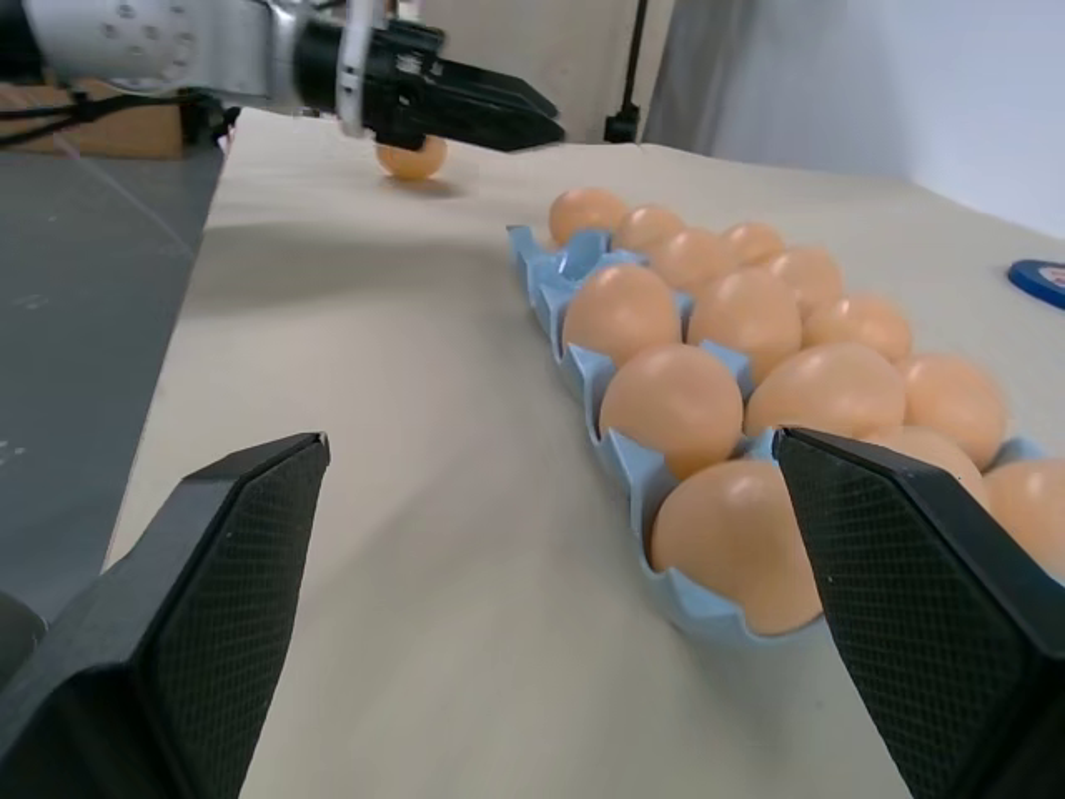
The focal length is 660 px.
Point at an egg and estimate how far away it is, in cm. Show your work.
Position in the image: (674, 400)
Endpoints: (619, 370), (737, 442)
Size in the image = sqrt((737 - 619)**2 + (442 - 370)**2) = 138 px
Physical size ~ 3.8 cm
Distance from the camera = focal length * physical size / size in the image = 660 * 3.8 / 138 = 18.2 cm
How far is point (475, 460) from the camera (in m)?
0.212
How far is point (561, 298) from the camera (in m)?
0.252
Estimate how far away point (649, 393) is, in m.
0.180
